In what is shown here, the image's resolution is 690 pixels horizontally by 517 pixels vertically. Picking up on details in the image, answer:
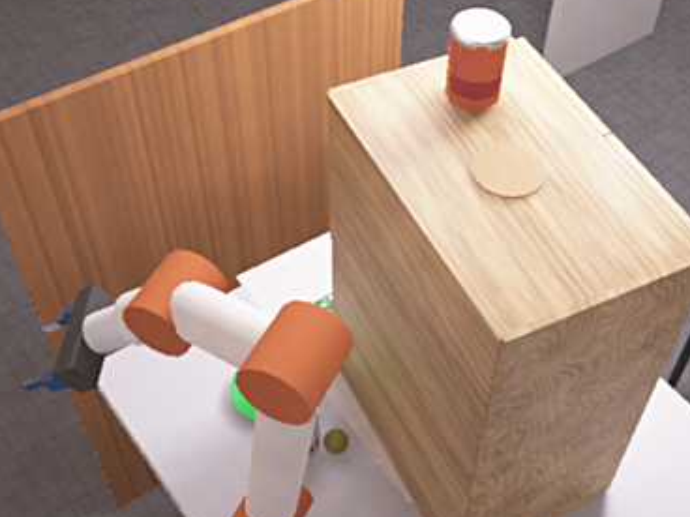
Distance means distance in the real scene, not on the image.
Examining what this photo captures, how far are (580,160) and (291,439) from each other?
0.493 meters

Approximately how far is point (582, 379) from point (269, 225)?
1049mm

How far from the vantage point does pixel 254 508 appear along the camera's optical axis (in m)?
1.243

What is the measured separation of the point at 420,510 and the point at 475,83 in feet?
2.307

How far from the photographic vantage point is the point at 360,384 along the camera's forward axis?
5.272 ft

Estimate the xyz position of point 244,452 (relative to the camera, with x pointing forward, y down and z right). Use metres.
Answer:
(1.610, 0.323, -0.166)

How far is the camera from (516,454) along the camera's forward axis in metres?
1.241

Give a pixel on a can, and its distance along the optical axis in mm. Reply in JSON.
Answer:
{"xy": [477, 59], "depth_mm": 1172}

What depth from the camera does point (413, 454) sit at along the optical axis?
1.454 meters

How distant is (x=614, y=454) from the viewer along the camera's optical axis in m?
1.420

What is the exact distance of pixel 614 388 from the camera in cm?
123.2

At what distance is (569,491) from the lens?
1.449 metres

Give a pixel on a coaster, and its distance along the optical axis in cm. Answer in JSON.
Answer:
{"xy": [509, 171], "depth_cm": 116.3}

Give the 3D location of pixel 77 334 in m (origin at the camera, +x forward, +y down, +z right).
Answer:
(1.218, 0.094, -0.329)

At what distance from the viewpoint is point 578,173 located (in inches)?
45.96
